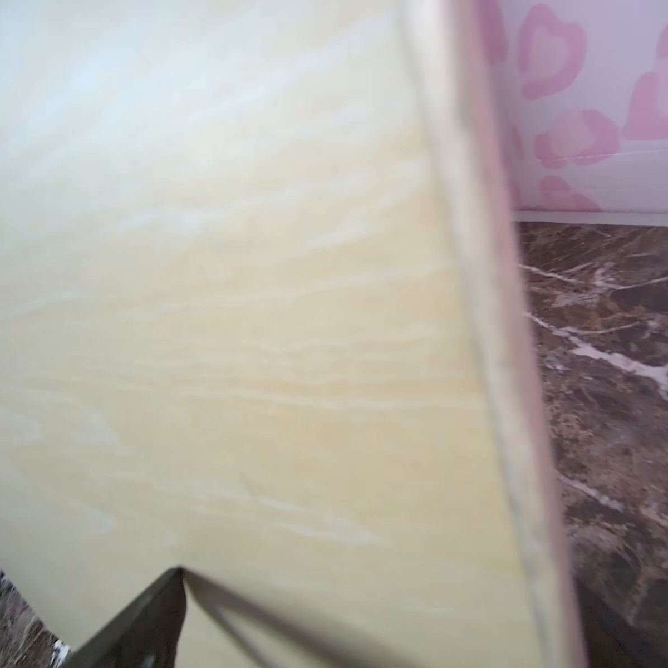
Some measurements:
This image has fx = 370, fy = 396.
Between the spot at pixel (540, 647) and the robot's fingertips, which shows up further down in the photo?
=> the spot at pixel (540, 647)
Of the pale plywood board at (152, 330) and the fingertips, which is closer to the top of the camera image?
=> the pale plywood board at (152, 330)
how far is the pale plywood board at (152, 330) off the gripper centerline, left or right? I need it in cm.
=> left by 3.6
